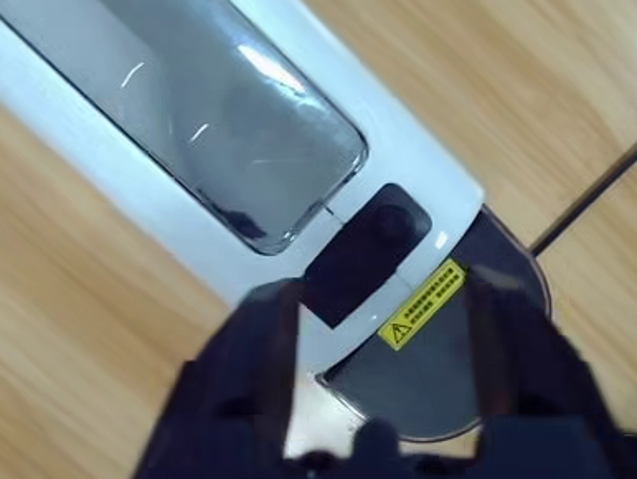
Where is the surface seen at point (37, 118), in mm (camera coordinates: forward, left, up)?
(177, 91, 39)

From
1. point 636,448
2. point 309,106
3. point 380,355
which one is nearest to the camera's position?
point 309,106

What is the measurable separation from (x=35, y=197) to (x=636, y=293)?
0.46 m

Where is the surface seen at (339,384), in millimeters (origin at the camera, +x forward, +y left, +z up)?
(204, -8, -62)

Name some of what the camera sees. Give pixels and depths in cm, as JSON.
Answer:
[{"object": "yellow warning label", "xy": [424, 308], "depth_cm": 20.5}]

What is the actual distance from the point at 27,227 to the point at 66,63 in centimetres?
26.0

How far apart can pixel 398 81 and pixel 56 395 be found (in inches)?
13.55

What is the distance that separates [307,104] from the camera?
15.7cm

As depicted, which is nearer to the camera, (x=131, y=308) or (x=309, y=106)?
(x=309, y=106)

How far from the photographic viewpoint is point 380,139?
0.520 feet

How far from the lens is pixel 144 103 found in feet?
0.52

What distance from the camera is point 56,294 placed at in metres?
0.38

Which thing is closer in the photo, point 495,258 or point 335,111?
point 335,111

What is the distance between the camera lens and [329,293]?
6.09 inches

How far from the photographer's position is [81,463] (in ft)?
1.22

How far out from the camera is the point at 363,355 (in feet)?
0.67

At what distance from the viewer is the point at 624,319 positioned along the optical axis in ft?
1.21

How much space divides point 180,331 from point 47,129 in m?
0.22
